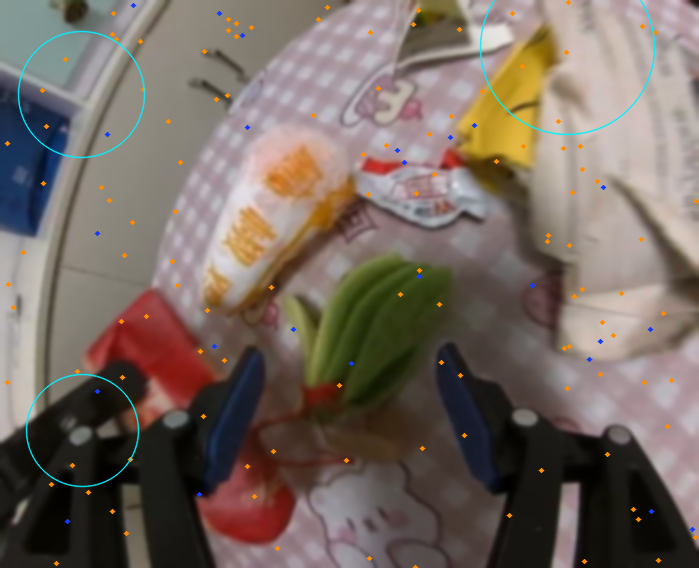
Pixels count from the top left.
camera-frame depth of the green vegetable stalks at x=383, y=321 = 13.1 cm
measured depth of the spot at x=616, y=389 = 10.8 cm
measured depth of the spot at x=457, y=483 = 13.4 cm
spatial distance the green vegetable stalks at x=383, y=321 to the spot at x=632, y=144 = 11.6 cm
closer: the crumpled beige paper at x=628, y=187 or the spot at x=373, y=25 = the crumpled beige paper at x=628, y=187
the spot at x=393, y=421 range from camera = 15.4 cm
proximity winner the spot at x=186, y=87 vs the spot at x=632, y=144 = the spot at x=632, y=144
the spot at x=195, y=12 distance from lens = 41.6 cm
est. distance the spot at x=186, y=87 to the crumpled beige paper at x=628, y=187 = 59.9 cm
